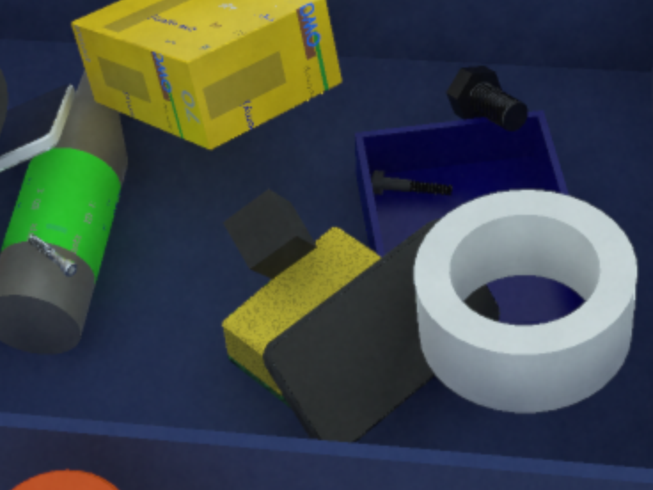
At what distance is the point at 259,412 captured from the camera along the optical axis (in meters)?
0.800

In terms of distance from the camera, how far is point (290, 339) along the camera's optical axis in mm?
712

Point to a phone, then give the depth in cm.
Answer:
(361, 348), 73.3 cm

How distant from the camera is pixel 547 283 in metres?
0.849

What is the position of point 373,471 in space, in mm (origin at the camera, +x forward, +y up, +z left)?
(654, -108, -23)

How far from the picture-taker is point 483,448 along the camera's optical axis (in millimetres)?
780

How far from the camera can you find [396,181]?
2.921ft

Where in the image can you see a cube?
(270,235)

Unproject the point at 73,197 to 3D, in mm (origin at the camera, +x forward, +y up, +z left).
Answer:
(835, 29, 154)

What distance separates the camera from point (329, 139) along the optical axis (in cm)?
93.6

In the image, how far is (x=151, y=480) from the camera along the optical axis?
2.257ft

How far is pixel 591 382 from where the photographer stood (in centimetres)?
69.7
